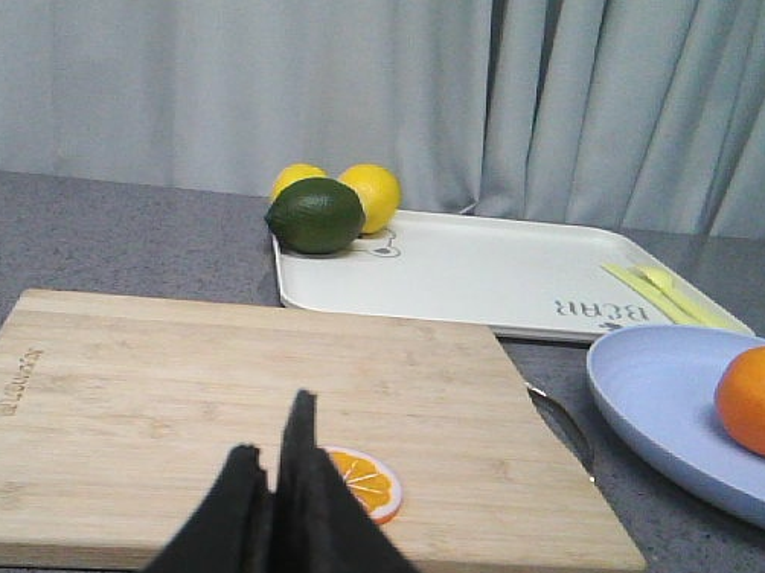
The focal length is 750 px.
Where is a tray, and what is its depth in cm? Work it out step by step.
Pixel: (526, 279)
Opposite edges: (274, 257), (628, 288)
Apparent size = sqrt((628 - 274)^2 + (288 - 257)^2) = 355 px
True size ≈ 32.6 cm
Depth = focal length * true size / apparent size = 750 * 32.6 / 355 = 68.9 cm
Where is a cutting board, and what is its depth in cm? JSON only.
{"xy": [93, 425], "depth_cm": 38.2}
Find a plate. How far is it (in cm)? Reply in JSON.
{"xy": [652, 375], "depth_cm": 52.3}
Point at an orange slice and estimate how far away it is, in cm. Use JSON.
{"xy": [378, 489], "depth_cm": 35.5}
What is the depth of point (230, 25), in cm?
75.6
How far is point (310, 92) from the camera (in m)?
0.789
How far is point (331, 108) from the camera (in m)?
0.798
